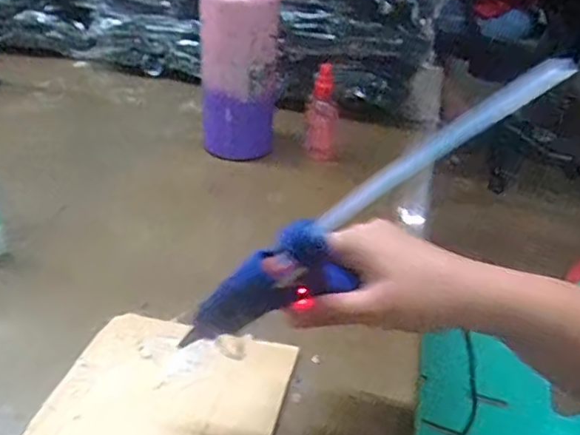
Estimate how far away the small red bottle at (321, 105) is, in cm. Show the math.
Edges: (324, 62), (321, 160)
True span ≈ 12.3 cm
Apparent span = √((324 - 321)² + (160 - 62)²) = 98 px
Focal length ≈ 580 px
Distance = focal length · true span / apparent span = 580 · 12.3 / 98 = 72.8 cm
